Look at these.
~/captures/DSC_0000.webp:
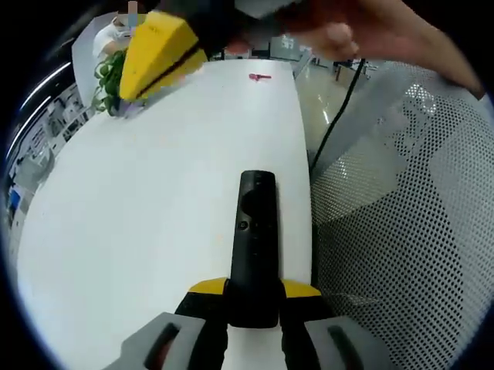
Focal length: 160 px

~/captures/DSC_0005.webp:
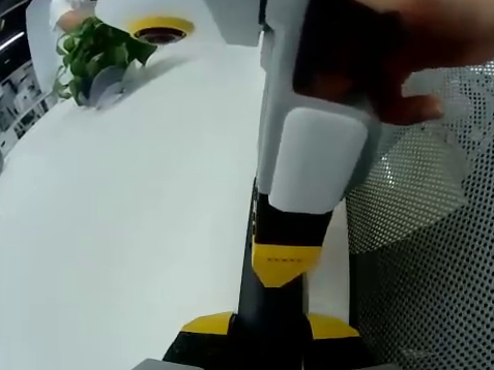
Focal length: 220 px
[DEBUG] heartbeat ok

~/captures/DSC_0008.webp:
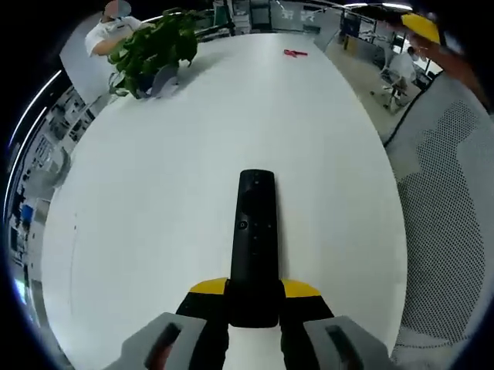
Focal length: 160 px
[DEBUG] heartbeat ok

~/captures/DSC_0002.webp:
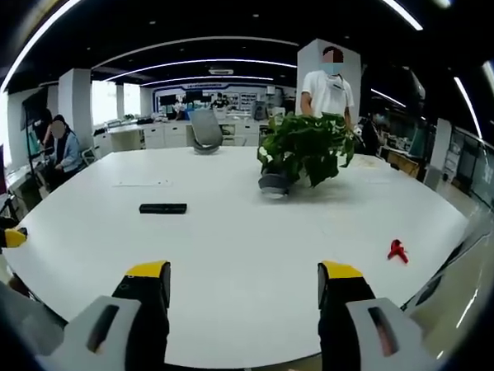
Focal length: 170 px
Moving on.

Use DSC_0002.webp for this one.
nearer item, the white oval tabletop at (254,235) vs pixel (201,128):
The white oval tabletop at (254,235).
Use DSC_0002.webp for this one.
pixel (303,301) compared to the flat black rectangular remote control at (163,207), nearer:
Pixel (303,301).
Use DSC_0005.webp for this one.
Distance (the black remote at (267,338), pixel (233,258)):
2.5 in.
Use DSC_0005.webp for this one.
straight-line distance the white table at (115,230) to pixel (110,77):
16.7 in.
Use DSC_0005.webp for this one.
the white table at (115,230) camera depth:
6.7 in.
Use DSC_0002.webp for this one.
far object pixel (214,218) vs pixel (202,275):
Pixel (214,218).
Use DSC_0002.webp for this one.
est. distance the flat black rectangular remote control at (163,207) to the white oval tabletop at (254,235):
10.7 in.
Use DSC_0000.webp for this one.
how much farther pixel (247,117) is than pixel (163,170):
2.7 in.
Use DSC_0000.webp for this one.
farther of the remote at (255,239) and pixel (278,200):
Pixel (278,200).
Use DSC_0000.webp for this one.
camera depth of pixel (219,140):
8.8 in.
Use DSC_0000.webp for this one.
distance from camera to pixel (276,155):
8.1 in.
